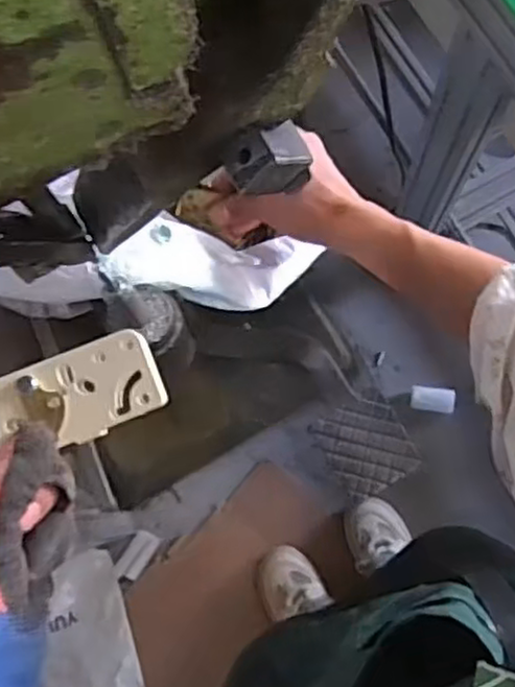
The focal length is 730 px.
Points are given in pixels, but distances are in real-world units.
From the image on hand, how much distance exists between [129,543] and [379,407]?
504mm

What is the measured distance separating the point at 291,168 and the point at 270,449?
45.70 inches

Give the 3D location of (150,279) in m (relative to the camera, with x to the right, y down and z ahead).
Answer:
(-0.066, -0.041, 0.461)

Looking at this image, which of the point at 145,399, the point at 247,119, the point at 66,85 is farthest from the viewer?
the point at 145,399

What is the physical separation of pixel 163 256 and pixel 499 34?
448 millimetres

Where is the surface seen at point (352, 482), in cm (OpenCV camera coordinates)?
(16.1, 23.1, 124.4)

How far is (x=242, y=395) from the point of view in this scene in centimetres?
135.6

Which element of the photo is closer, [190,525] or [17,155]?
[17,155]

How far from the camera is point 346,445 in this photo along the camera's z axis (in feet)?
4.058

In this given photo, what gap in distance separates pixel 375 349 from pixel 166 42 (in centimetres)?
124.9

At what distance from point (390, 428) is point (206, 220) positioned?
76.4 centimetres

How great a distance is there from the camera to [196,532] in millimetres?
1364

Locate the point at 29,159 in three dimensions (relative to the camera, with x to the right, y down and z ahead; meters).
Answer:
(-0.054, -0.044, 0.175)

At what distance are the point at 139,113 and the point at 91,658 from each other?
1291 millimetres

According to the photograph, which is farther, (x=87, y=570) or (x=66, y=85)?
(x=87, y=570)

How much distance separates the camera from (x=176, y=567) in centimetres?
135.2

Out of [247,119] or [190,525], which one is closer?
[247,119]

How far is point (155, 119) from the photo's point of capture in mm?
187

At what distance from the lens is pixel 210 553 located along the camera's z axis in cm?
135.9

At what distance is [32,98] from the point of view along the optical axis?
0.157 metres

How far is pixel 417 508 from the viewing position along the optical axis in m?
1.333

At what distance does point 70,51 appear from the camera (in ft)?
0.489

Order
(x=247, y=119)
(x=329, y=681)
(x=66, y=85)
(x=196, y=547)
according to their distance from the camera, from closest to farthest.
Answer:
(x=66, y=85) < (x=247, y=119) < (x=329, y=681) < (x=196, y=547)
